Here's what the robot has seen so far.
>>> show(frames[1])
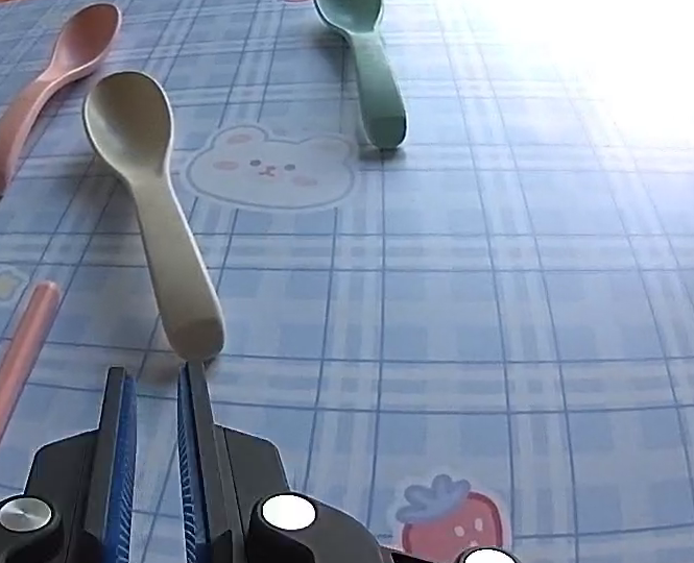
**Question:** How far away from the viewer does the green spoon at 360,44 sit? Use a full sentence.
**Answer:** The distance between the lens and the green spoon at 360,44 is 26.4 centimeters.

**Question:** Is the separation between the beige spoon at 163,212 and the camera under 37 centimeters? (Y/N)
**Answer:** Y

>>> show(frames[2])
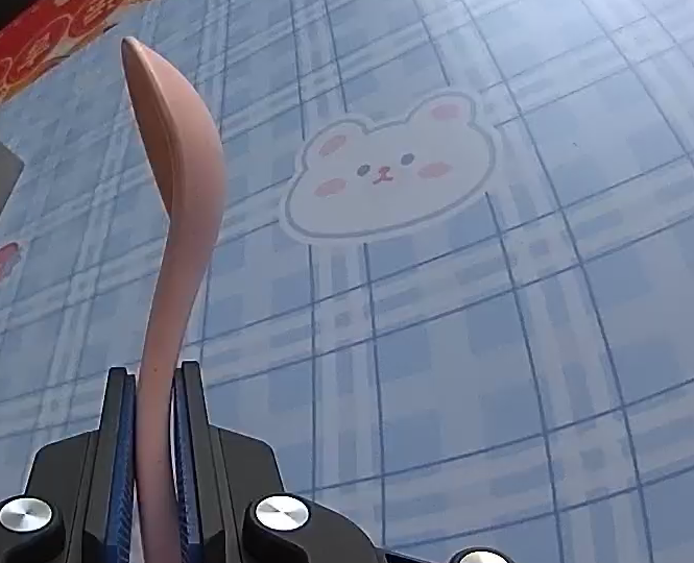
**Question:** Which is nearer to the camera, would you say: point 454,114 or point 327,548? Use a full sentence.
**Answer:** For point 454,114 versus point 327,548, closer to the camera is point 327,548.

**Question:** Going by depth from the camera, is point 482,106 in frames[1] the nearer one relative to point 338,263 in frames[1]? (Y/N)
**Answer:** N

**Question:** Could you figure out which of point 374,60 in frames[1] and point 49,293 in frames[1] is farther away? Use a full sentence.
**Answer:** When point 374,60 in frames[1] and point 49,293 in frames[1] are compared by camera distance, the farther is point 374,60 in frames[1].

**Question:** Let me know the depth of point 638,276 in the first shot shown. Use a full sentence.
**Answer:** From the look of it, point 638,276 in the first shot shown is 19.4 centimeters from the camera.

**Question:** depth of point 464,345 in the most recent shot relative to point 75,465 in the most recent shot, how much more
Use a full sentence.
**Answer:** The camera's distance to point 464,345 in the most recent shot is greater than its distance to point 75,465 in the most recent shot by 5.4 centimeters.

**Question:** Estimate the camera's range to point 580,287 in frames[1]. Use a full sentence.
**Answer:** The z-distance from the camera to point 580,287 in frames[1] is 19.3 centimeters.

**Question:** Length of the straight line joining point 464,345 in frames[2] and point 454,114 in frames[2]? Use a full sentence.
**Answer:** The distance of point 464,345 in frames[2] from point 454,114 in frames[2] is about 7.3 centimeters.

